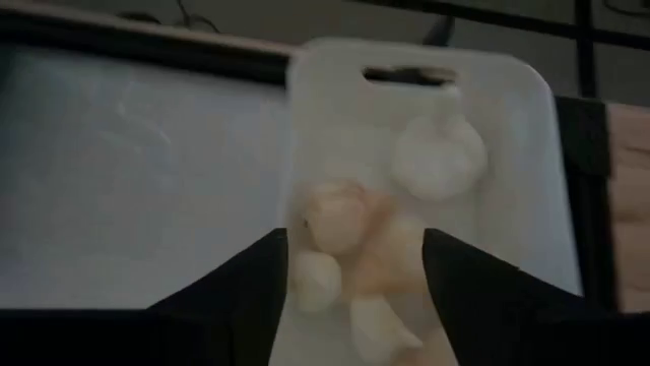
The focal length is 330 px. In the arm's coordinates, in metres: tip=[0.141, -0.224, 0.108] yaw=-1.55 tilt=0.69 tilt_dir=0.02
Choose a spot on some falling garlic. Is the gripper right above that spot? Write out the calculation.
Falling garlic: pixel (340, 220)
Where the gripper would land: (348, 264)
Error right in the picture ≈ -0.005 m
Error up in the picture ≈ 0.022 m
Picture right, in the arm's axes = (cos(yaw), sin(yaw)) = (cos(-1.55), sin(-1.55)) = (0.021, -1.000)
Picture up, in the arm's axes = (-sin(yaw), cos(yaw)) = (1.000, 0.021)
Move = error right × picture right + error up × picture up = -0.005 × (0.021, -1.000) + 0.022 × (1.000, 0.021) = (0.022, 0.005) m
Target = tip + move = (0.141, -0.224) + (0.022, 0.005) = (0.163, -0.219) m
Distance to move = √(0.022² + 0.005²) = 0.023 m
Lined up (within 0.02 m)? 0.023 ≥ 0.02, so no
